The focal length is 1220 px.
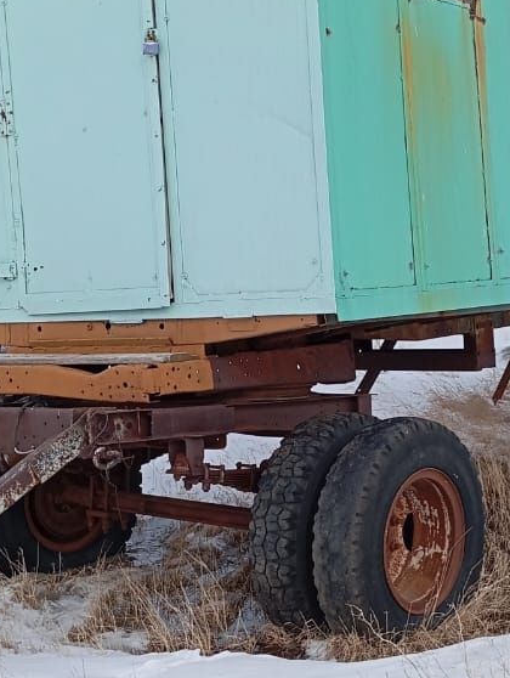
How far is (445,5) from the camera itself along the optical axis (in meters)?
5.36

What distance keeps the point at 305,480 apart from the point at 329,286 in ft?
2.73

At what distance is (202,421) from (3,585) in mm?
1659

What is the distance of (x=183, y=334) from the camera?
5057 mm

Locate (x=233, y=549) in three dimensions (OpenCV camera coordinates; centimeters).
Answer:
(-12, 115, 668)

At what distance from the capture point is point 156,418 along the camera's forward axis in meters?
4.94

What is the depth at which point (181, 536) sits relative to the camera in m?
6.88

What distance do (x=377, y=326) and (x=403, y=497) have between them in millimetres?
935

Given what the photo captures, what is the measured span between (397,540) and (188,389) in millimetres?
1076

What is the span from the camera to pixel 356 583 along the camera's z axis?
4.68 metres

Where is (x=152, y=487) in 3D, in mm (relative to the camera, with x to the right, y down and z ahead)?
(-667, 973, 8017)

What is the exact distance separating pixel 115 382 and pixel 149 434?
256mm

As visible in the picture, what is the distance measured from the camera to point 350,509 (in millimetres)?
4752

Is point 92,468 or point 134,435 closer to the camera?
point 134,435

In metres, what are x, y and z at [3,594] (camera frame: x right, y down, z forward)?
(-1.20, 1.22, 5.90)

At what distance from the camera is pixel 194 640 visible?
503cm

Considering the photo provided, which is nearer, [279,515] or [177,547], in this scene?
[279,515]

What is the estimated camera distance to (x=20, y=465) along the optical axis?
4.83 metres

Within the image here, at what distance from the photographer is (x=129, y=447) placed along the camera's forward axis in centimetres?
546

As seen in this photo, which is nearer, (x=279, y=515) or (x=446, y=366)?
(x=279, y=515)

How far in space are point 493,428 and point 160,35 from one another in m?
5.42
